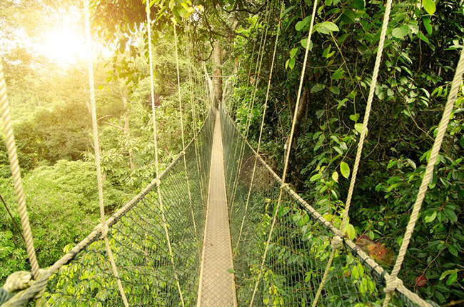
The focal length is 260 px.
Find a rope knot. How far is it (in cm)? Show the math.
Pixel: (18, 281)
Opposite edges: (3, 288), (31, 274)
Size in pixels = √((31 - 3)² + (288 - 274)²) = 31 px
Physical size ≈ 10.1 cm
Depth = focal length × physical size / size in pixels = 260 × 10.1 / 31 = 84.7 cm
